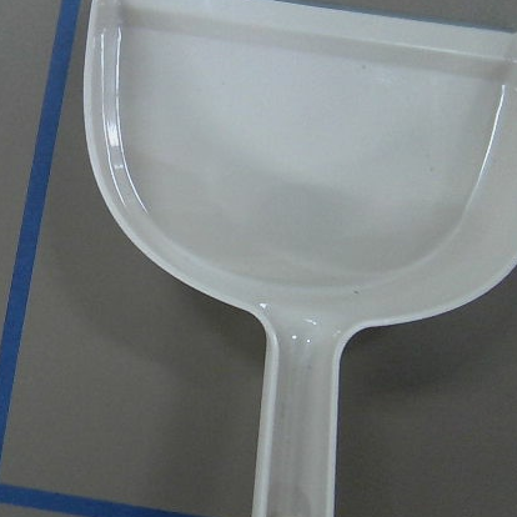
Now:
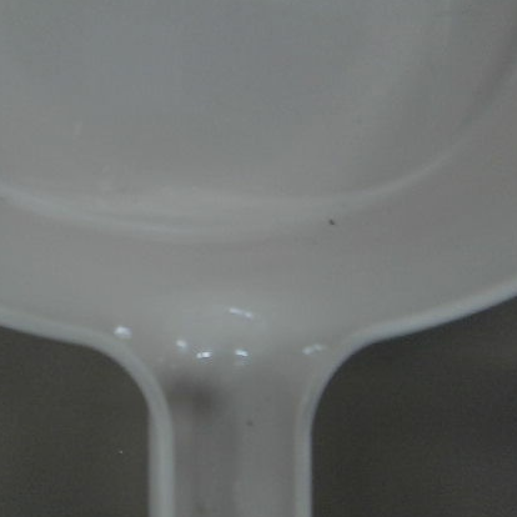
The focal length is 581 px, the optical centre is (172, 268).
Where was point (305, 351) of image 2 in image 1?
moved
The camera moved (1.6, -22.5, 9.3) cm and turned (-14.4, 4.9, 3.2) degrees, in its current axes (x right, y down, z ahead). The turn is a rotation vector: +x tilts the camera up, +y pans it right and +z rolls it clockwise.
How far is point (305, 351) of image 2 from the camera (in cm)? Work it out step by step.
Same point in image 1: it moved, so can't triangulate
Depth ~ 12.2 cm
